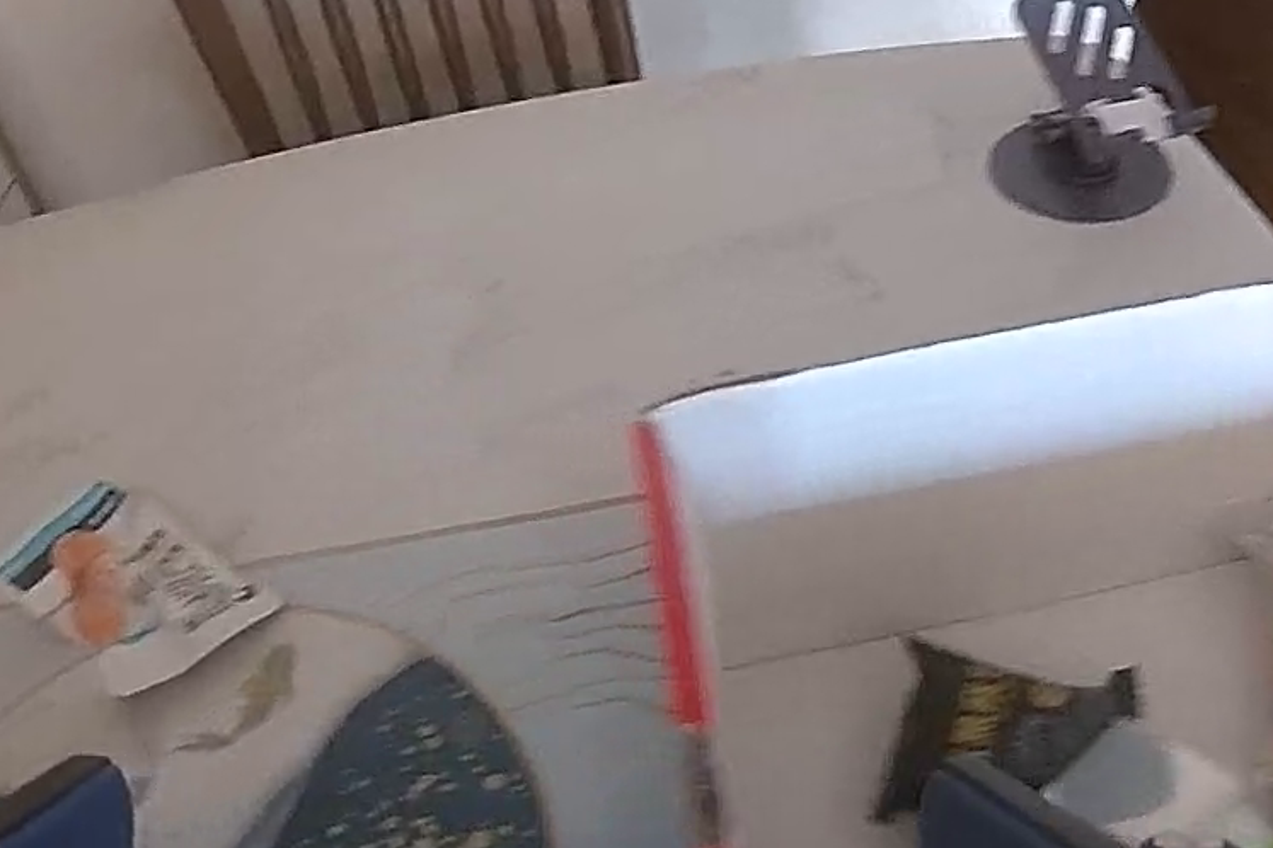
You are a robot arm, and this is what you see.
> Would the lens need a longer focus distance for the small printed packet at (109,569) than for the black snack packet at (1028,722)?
yes
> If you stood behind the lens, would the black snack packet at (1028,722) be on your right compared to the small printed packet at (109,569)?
yes
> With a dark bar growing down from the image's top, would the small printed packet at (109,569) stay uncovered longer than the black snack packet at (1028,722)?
no
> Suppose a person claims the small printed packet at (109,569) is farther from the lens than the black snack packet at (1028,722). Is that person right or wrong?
right
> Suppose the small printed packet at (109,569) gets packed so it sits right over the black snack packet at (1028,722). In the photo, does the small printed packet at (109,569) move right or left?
right
